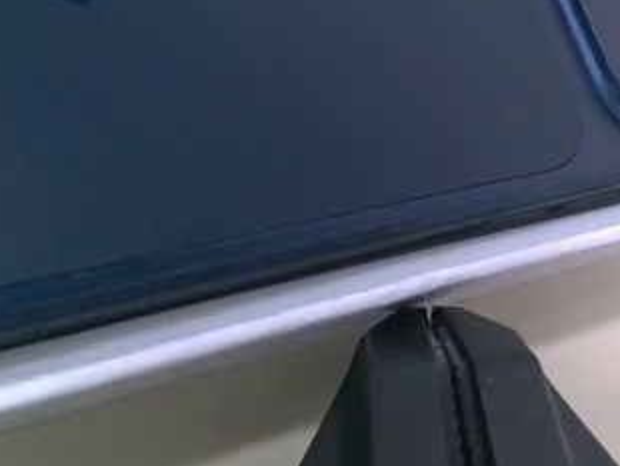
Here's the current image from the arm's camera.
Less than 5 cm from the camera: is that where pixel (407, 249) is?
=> No
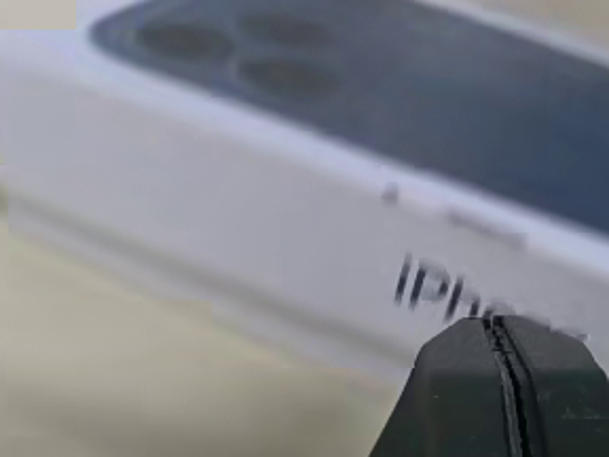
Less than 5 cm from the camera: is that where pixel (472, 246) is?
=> No
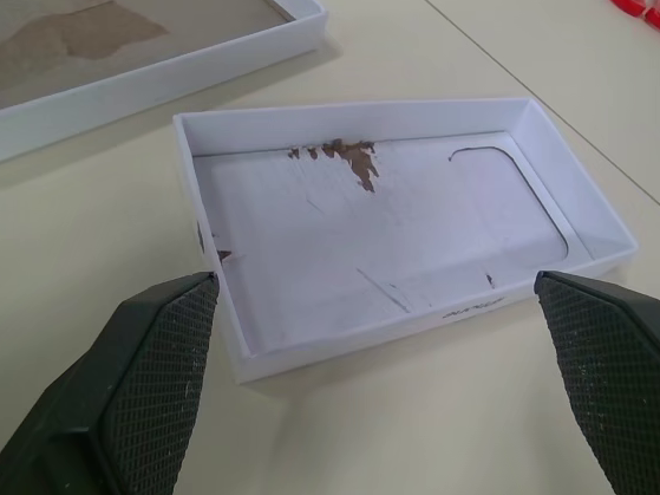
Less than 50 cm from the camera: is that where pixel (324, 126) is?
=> Yes
